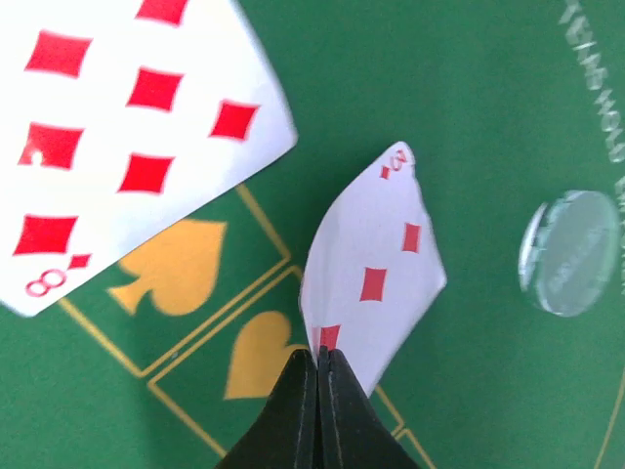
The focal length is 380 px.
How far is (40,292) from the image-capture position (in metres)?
0.09

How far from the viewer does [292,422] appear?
0.206ft

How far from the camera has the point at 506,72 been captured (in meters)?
0.15

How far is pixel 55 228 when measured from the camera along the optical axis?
0.09 m

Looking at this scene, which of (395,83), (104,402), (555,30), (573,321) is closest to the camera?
(104,402)

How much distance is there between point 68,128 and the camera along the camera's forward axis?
0.279 feet

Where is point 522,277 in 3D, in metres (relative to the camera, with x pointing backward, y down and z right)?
(-0.173, 0.020, 0.097)

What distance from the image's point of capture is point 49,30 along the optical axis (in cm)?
8.1

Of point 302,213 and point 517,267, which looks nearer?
point 302,213

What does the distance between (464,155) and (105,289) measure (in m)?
0.13

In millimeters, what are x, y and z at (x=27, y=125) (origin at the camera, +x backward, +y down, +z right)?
(-81, -24, -61)

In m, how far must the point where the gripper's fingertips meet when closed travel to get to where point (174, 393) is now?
0.05

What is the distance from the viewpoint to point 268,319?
0.12 m

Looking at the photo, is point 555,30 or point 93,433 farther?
point 555,30

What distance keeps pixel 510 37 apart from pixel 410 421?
0.16 m

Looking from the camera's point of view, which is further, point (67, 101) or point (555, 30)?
point (555, 30)

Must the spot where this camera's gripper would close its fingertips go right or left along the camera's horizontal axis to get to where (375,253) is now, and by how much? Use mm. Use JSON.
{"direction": "right", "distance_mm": 20}

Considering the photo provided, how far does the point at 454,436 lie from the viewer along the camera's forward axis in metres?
0.17

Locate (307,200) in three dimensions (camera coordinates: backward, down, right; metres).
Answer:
(-0.119, -0.010, -0.001)

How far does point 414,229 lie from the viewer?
13.7cm

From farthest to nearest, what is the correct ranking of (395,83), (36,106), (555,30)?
1. (555,30)
2. (395,83)
3. (36,106)

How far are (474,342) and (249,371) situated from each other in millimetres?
102

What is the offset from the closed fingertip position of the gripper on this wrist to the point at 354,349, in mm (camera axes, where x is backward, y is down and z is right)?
(-34, 4, 13)

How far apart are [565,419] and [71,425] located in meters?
0.24

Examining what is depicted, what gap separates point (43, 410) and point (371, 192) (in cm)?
10.9

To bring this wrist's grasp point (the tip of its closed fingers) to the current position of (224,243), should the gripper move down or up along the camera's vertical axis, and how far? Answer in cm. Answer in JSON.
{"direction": "up", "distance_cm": 3.2}

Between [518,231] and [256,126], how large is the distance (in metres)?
0.13
